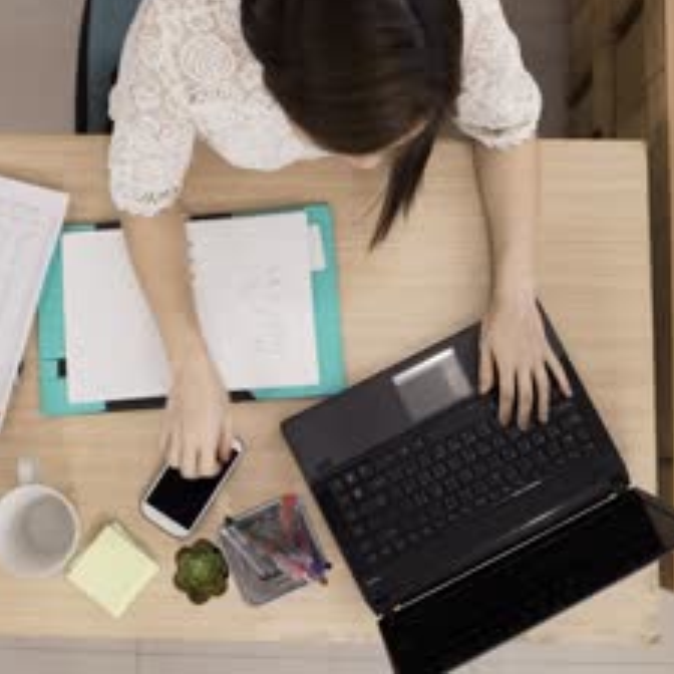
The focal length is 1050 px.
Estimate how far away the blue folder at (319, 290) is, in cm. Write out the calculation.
Opposite edges: (37, 323), (339, 299)
True span ≈ 35.1 cm
Span in pixels = √((339 − 37)² + (323 − 299)²) = 303 px
Distance = focal length × true span / span in pixels = 1050 × 35.1 / 303 = 121.6 cm
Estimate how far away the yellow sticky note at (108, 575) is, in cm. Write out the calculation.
Opposite edges: (137, 540), (88, 598)
True span ≈ 8.5 cm
Span in pixels = √((137 − 88)² + (598 − 540)²) = 76 px
Distance = focal length × true span / span in pixels = 1050 × 8.5 / 76 = 117.4 cm
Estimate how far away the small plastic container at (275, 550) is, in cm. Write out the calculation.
Opposite edges: (259, 504), (293, 592)
True span ≈ 10.5 cm
Span in pixels = √((293 − 259)² + (592 − 504)²) = 94 px
Distance = focal length × true span / span in pixels = 1050 × 10.5 / 94 = 117.3 cm
